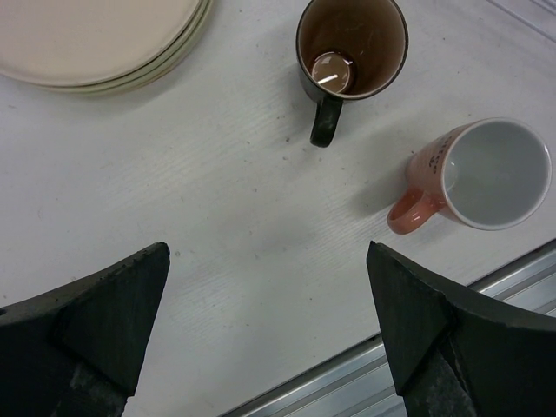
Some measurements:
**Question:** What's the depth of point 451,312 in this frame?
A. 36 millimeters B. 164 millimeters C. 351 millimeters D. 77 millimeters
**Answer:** D

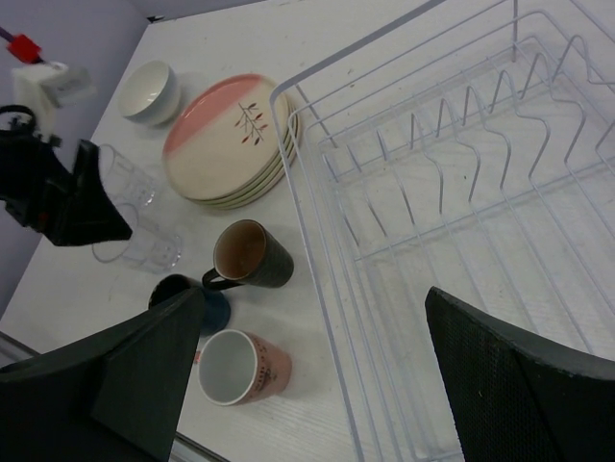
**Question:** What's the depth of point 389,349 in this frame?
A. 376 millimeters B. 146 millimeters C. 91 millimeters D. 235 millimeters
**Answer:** A

